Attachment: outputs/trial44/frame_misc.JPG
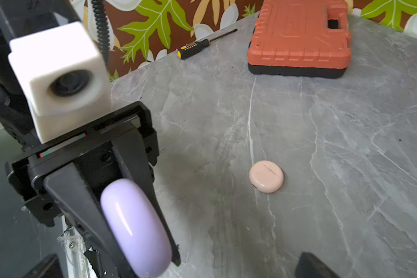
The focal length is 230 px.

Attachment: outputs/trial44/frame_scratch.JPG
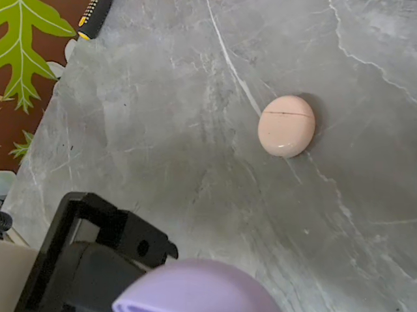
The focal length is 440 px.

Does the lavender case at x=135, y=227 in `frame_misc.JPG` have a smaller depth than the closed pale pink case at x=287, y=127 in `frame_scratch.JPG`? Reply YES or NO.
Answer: YES
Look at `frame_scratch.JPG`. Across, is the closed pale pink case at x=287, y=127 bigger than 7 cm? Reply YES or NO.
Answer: NO
